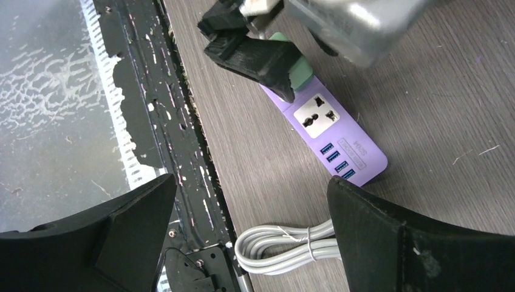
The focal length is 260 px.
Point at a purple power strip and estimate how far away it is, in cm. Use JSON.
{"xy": [342, 144], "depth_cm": 24.7}
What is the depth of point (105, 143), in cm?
39.0
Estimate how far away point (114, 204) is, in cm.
9.9
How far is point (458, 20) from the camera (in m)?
0.245
